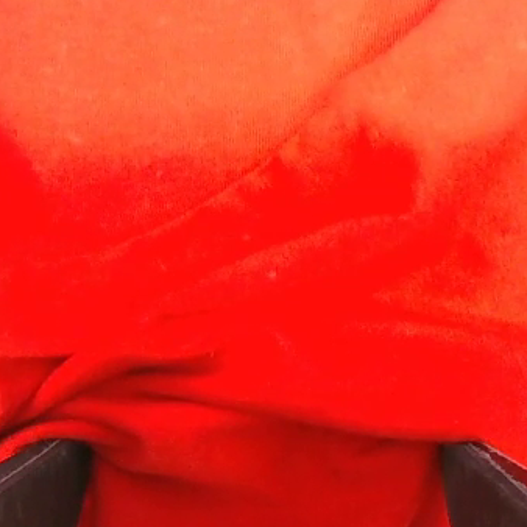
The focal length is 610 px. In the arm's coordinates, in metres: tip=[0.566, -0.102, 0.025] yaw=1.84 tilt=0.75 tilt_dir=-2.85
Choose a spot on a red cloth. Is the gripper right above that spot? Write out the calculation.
Red cloth: pixel (259, 229)
Where the gripper would land: (261, 443)
Gap right in the image ≈ 0.000 m
Gap up in the image ≈ 0.050 m
Image right, in the arm's axes = (cos(yaw), sin(yaw)) = (cos(1.84), sin(1.84)) = (-0.266, 0.964)
Image up, in the arm's axes = (-sin(yaw), cos(yaw)) = (-0.964, -0.266)
Move = gap right * image right + gap up * image up = 0.000 * (-0.266, 0.964) + 0.050 * (-0.964, -0.266) = (-0.048, -0.013) m
Goal = tip + move = (0.566, -0.102) + (-0.048, -0.013) = (0.518, -0.115) m
Distance to move = sqrt((-0.048)^2 + (-0.013)^2) = 0.050 m
Lined up (within 0.02 m)? 0.050 >= 0.02, so no
